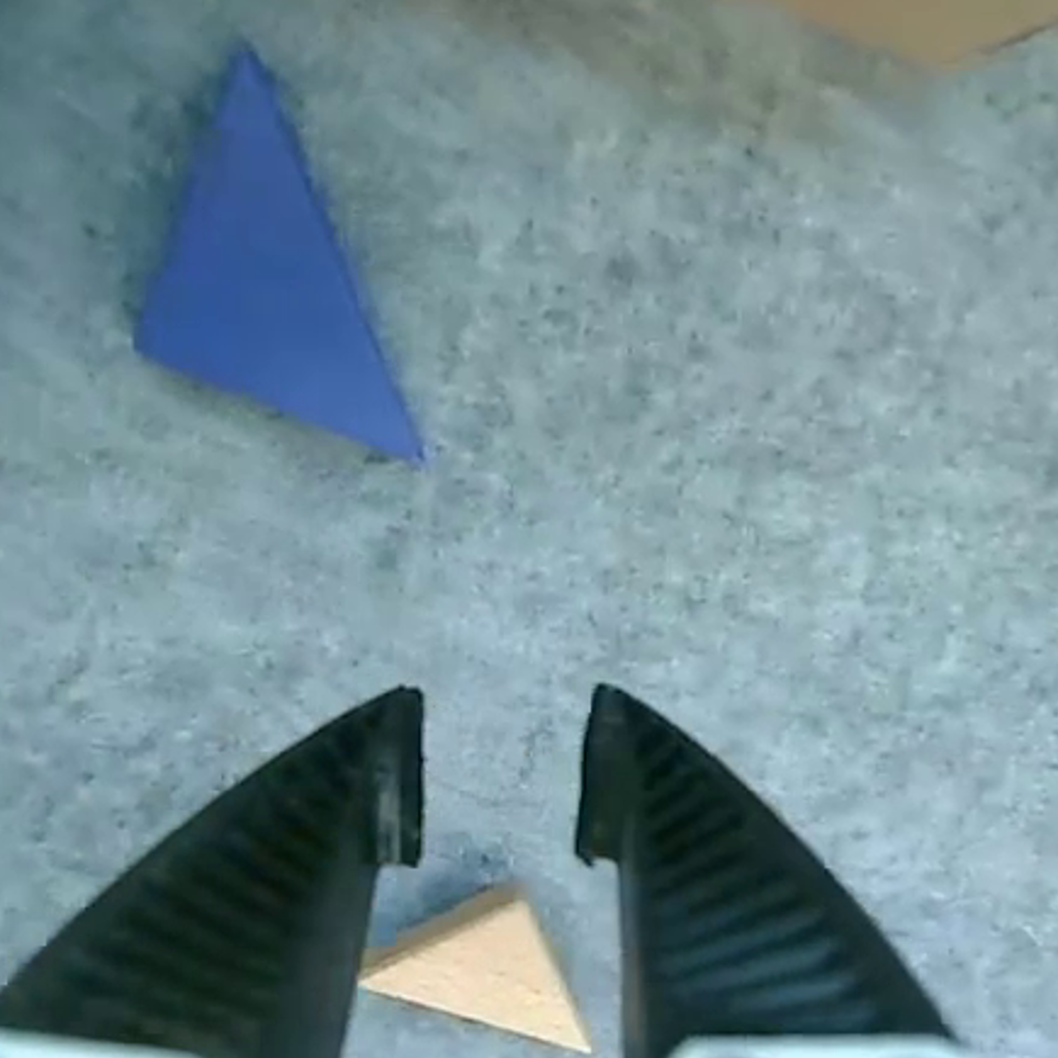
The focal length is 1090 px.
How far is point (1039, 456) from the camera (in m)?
0.20
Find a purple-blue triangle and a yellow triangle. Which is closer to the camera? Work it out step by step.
Purple-blue triangle: at (256, 312), depth ≈ 17.0 cm
Yellow triangle: at (482, 961), depth ≈ 19.6 cm
Depths: 17.0 < 19.6
Closer to the camera: purple-blue triangle
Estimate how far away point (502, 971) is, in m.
0.20
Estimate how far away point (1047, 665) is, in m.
0.20
